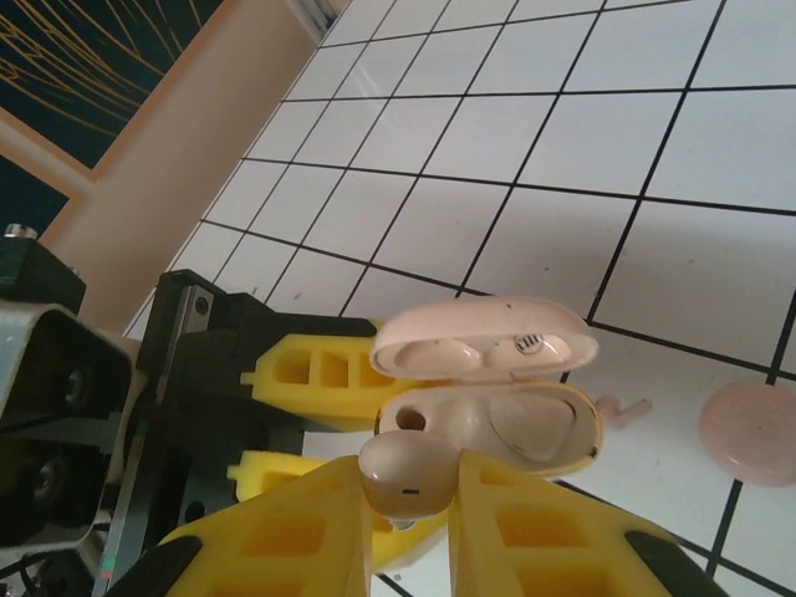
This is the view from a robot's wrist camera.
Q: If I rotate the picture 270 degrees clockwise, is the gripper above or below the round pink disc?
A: below
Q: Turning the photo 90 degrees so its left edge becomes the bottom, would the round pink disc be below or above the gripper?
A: above
